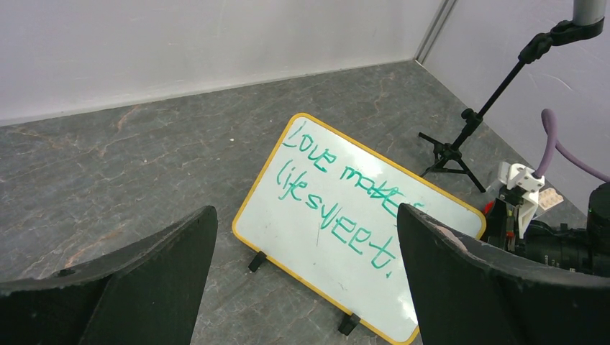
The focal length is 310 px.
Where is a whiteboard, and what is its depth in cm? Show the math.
Position in the image: (316, 215)
Endpoints: (318, 293), (394, 163)
Size in pixels = sqrt((394 - 318)^2 + (293 - 163)^2) = 151 px
Real size: about 20.9 cm
Depth = focal length * real size / size in pixels = 310 * 20.9 / 151 = 42.9 cm
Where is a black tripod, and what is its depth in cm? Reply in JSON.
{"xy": [566, 32], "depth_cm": 40.8}
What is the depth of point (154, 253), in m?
0.090
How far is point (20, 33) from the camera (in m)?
0.470
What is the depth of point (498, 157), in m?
0.736
